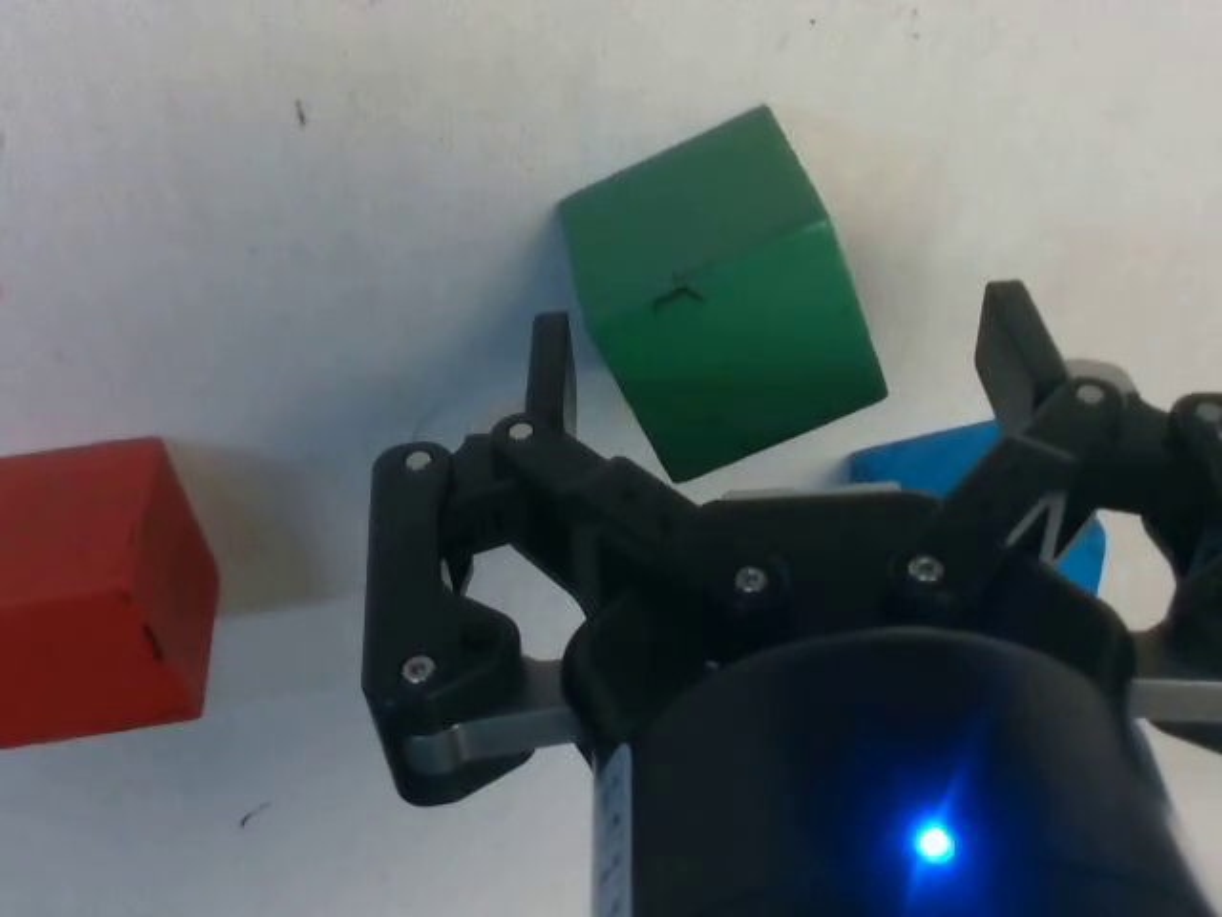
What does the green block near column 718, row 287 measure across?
From the image, the width of the green block near column 718, row 287 is estimated at 5.0 cm.
